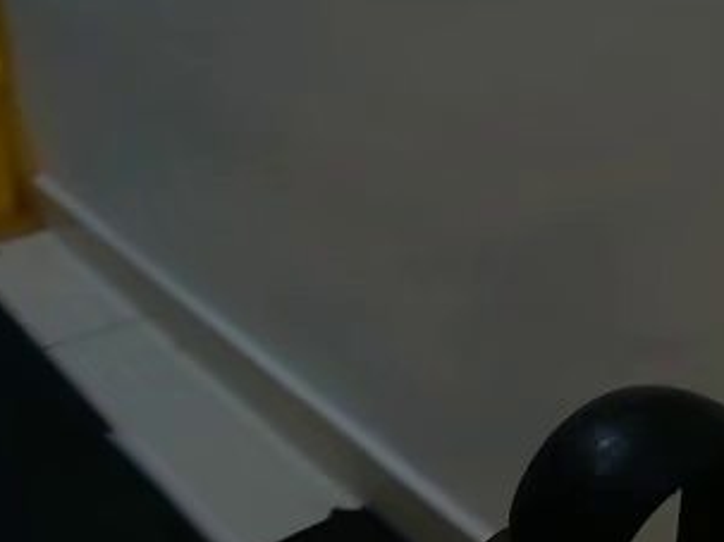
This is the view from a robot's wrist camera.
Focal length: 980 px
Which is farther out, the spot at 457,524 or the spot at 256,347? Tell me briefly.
The spot at 256,347, by depth.
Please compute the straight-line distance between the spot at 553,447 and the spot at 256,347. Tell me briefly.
About 112 cm.
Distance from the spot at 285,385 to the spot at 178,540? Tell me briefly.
That's roughly 21 cm.
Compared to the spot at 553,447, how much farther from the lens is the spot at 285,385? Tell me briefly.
Estimated 106 cm.
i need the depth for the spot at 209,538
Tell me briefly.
The spot at 209,538 sits about 103 cm away.
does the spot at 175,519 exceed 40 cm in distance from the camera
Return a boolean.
True
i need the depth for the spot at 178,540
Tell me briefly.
It's about 103 cm away.
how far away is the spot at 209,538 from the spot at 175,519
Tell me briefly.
approx 5 cm
